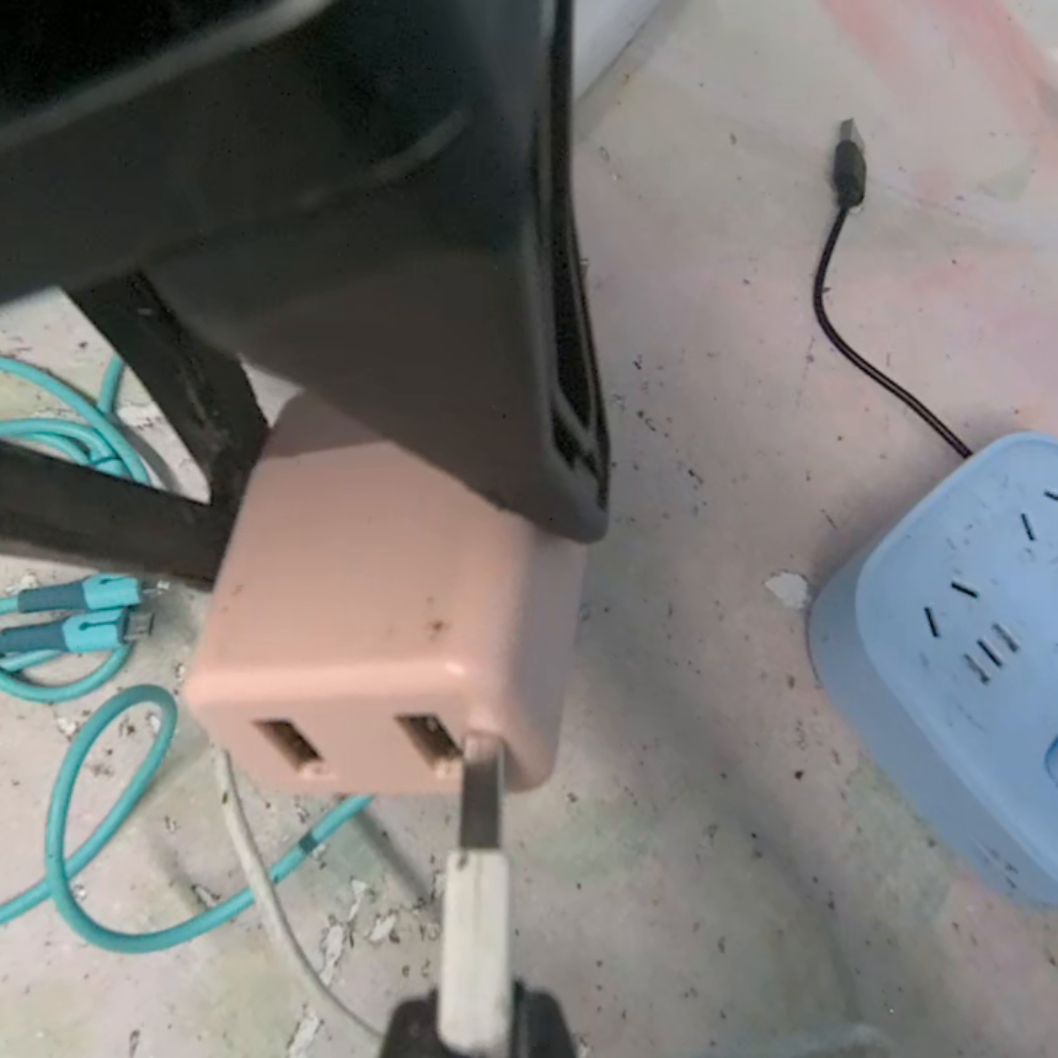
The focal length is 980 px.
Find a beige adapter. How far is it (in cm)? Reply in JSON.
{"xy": [387, 638], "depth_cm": 10.0}
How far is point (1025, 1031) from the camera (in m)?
0.24
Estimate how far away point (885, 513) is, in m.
0.29
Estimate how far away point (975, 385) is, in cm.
31.6
